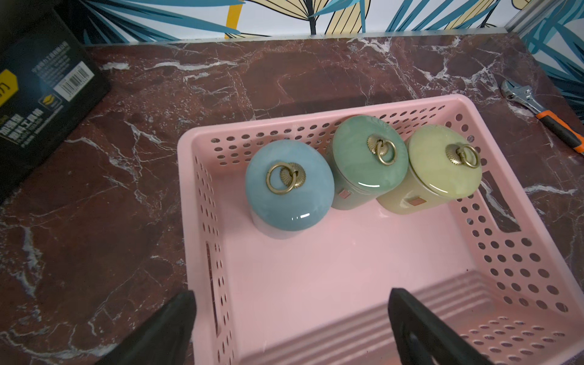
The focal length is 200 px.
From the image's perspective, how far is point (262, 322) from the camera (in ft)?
0.708

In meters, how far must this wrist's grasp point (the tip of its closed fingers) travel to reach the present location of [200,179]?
0.141

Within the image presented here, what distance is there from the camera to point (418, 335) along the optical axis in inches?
2.95

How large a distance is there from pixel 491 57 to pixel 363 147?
48.0 cm

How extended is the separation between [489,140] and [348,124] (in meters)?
0.178

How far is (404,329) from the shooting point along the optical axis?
8.4 cm

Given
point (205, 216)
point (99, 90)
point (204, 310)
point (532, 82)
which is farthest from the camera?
point (532, 82)

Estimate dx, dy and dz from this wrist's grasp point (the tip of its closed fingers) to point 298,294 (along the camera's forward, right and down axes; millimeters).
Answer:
(134, 8, 69)

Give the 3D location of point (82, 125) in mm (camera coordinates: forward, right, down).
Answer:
(257, -263, -66)

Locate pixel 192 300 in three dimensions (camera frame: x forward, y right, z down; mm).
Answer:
(94, -45, 51)

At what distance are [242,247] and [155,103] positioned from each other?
0.222 meters

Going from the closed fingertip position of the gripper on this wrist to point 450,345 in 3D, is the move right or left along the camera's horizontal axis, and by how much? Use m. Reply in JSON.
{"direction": "right", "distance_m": 0.048}

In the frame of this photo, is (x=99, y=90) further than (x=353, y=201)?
Yes

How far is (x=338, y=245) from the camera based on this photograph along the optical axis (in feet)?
0.834

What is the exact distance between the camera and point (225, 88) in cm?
30.7

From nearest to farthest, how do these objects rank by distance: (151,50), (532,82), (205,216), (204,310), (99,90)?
(204,310)
(205,216)
(99,90)
(151,50)
(532,82)

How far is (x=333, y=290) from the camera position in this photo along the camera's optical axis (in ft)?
0.777

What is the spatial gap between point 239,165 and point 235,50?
0.200 meters

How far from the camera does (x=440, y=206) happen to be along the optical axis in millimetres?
292

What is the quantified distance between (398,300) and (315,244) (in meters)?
0.165

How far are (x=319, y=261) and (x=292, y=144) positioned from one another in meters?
0.137

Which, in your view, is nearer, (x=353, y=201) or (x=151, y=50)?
(x=353, y=201)

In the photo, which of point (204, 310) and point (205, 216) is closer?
point (204, 310)

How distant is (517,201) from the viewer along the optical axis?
220mm

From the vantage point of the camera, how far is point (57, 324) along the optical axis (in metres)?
0.193

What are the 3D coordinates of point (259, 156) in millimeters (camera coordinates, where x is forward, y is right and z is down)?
(179, -28, -21)

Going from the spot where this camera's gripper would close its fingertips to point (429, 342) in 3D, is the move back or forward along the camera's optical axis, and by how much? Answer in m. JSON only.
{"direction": "back", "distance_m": 0.026}
